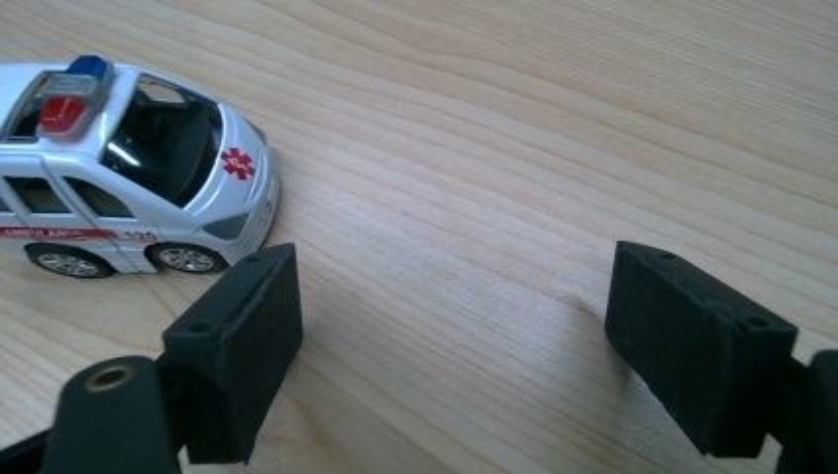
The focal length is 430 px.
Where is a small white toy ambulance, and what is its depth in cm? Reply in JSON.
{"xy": [137, 178], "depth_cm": 9.5}
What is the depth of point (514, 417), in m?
0.095
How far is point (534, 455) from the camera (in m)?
0.092
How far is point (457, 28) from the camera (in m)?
0.162
